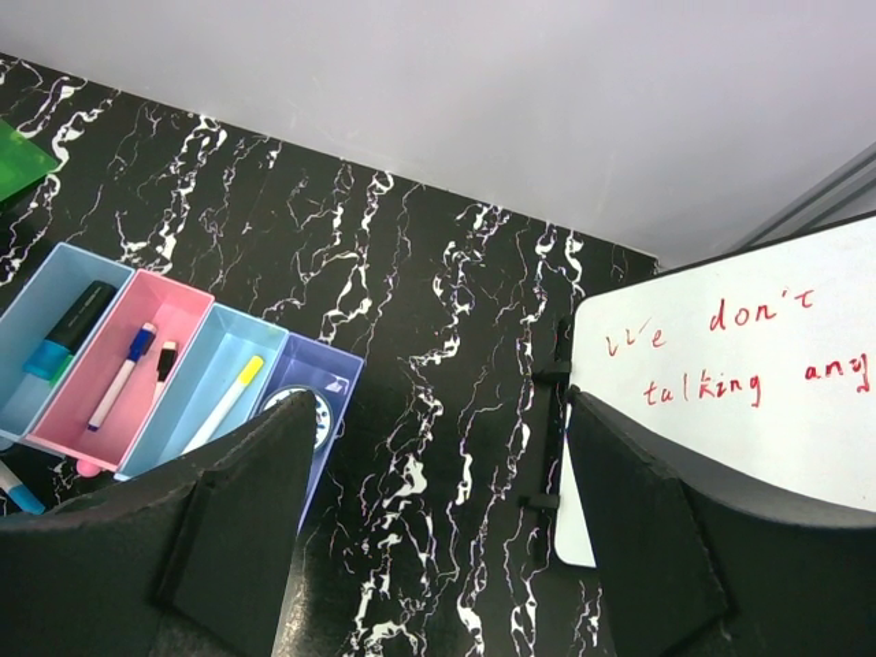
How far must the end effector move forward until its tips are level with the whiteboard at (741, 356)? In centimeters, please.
The approach depth from the fingertips to the whiteboard at (741, 356) is about 20.0 cm.
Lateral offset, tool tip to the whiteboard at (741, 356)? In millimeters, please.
With respect to the gripper tips, the lateral displacement of the whiteboard at (741, 356) is 260 mm to the right.
